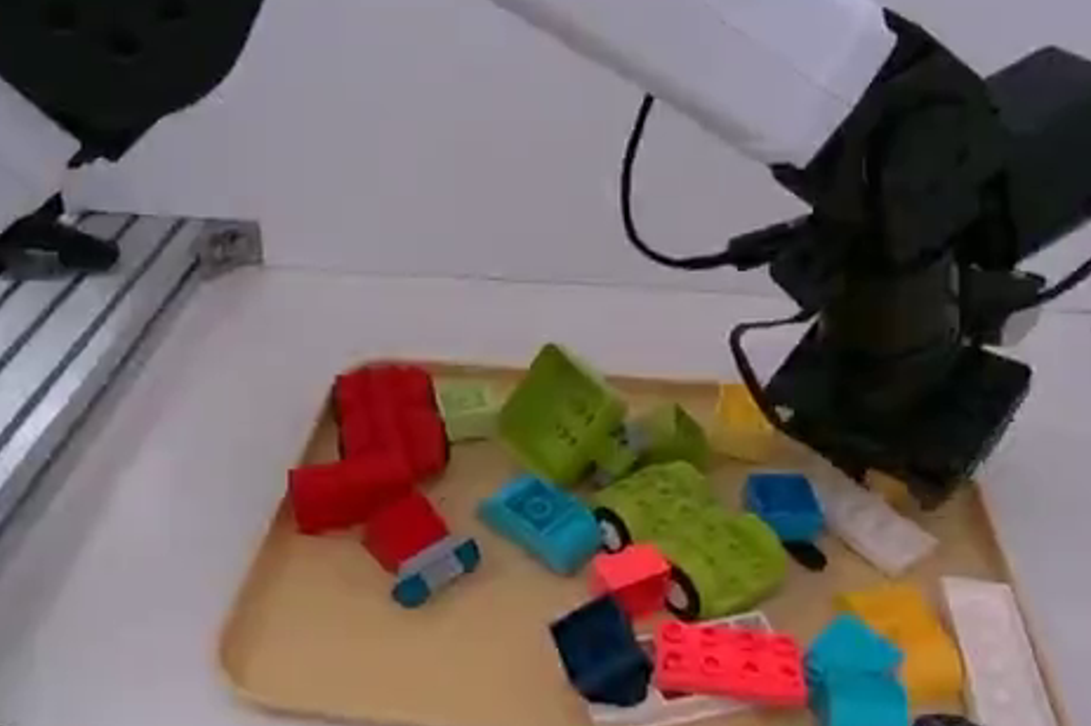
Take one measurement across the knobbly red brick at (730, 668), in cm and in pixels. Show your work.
True size ≈ 3.3 cm
Endpoints: (727, 698), (735, 625)
Apparent size = √((735 − 727)² + (698 − 625)²) = 73 px
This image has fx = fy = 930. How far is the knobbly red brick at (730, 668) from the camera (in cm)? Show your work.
Depth = focal length × true size / apparent size = 930 × 3.3 / 73 = 42.0 cm
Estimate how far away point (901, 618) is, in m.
0.427
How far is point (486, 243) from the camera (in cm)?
69.9
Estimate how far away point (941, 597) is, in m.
0.449
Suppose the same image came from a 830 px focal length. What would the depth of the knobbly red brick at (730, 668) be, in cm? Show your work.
Depth = focal length × true size / apparent size = 830 × 3.3 / 73 = 37.5 cm
